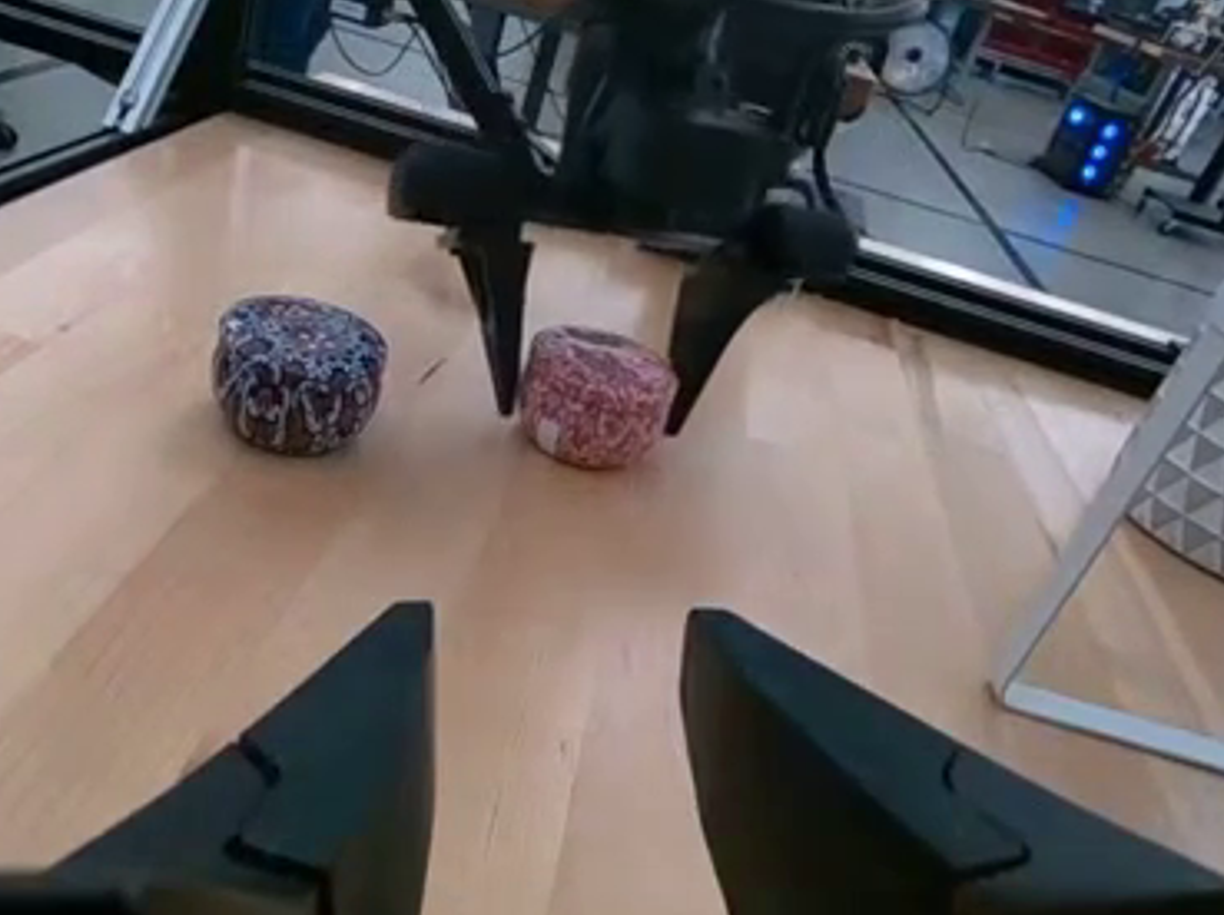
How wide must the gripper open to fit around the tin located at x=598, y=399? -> 5.8 cm or so.
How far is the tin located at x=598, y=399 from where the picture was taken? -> Its depth is about 41.9 cm.
